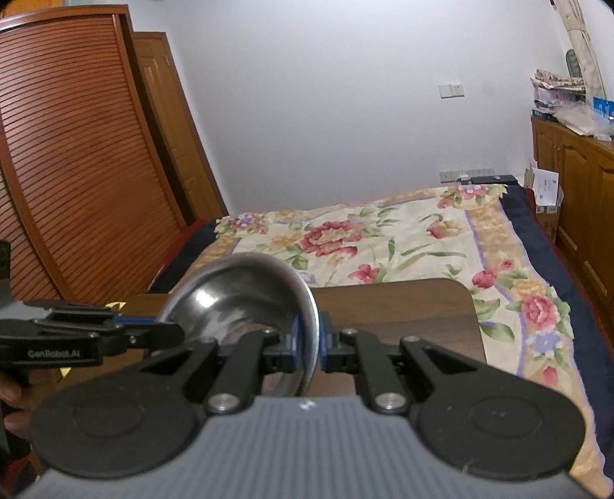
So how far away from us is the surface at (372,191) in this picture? Around 2.03 m.
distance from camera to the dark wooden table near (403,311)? The camera is 0.33 m from the dark wooden table near (403,311).
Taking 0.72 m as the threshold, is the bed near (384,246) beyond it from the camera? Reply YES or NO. YES
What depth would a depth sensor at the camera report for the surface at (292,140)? Close to 1.98 m.
